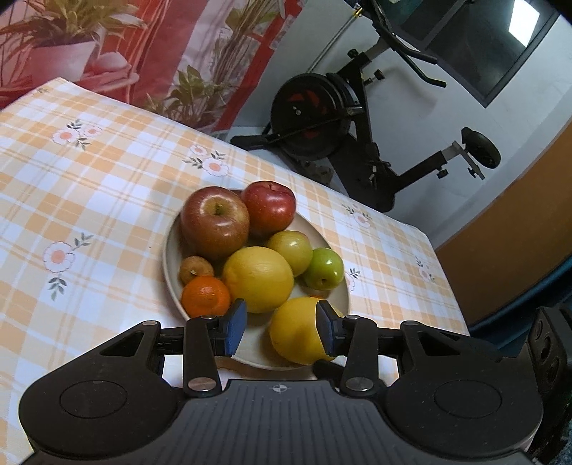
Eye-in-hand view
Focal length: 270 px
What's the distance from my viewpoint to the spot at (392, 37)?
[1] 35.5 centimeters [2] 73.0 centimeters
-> 2
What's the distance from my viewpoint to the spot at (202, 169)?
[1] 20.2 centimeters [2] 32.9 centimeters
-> 2
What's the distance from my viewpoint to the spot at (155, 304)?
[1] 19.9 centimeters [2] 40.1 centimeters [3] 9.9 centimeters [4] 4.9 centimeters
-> 1
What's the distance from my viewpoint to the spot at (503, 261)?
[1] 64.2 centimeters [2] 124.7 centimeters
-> 1
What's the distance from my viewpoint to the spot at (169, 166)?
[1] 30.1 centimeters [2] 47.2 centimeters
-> 1
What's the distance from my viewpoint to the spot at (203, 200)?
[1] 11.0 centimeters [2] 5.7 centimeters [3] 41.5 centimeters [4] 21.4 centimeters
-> 4
